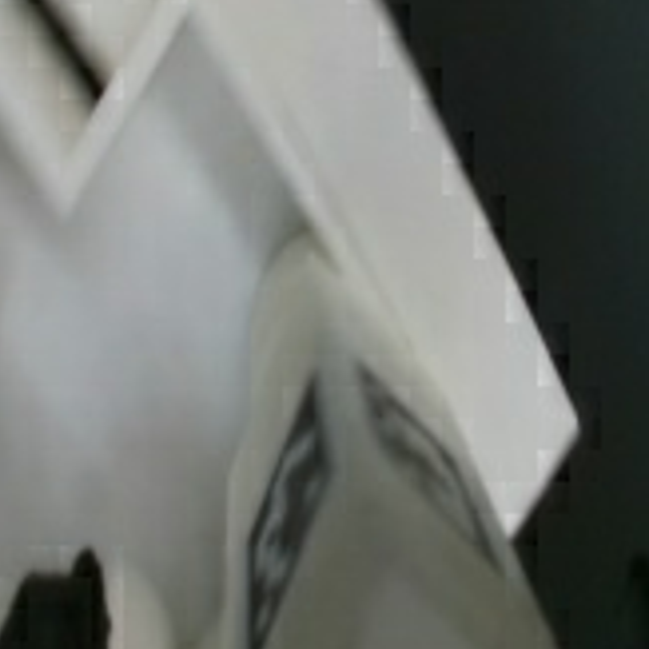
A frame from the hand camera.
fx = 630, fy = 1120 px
**Question:** How far is it from the spot at pixel (635, 547) over to the spot at pixel (109, 137)? (Unit: cm) Just the number.
**Answer:** 14.6

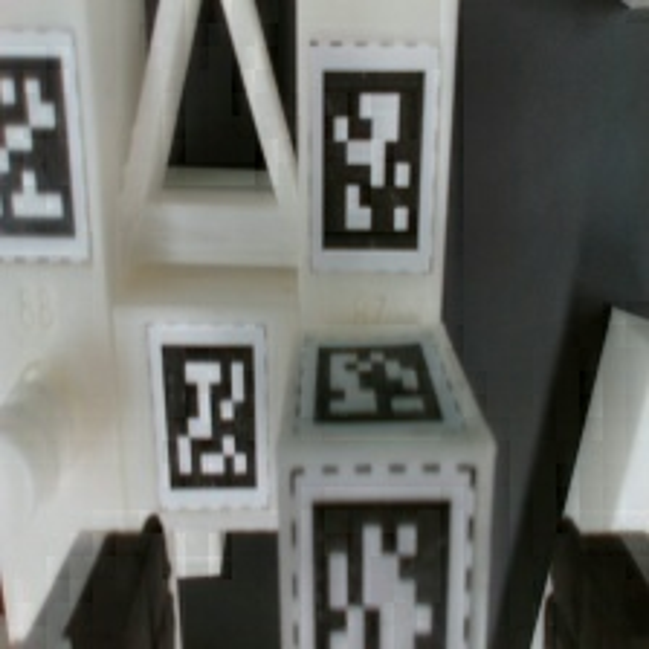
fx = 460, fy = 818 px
**Question:** How far is it from the spot at pixel (340, 152) over to the spot at pixel (236, 62)? (Unit: cm) Just the number.
**Answer:** 10.8

